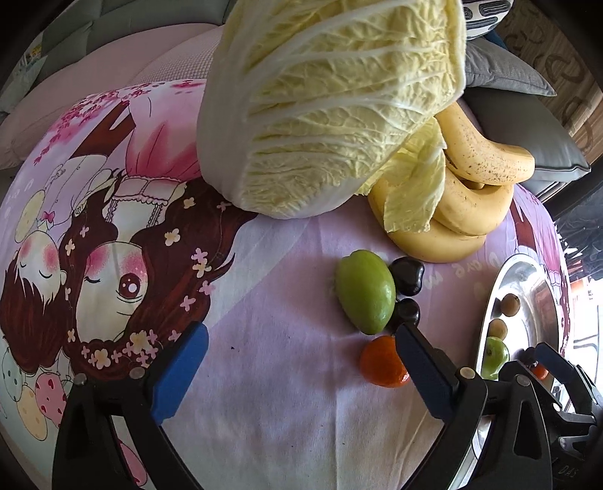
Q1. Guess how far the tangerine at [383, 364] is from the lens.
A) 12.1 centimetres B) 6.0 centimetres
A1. A) 12.1 centimetres

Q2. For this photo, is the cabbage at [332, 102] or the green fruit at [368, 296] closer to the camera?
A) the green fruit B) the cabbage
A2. B) the cabbage

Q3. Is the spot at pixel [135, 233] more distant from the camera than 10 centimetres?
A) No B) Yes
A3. B) Yes

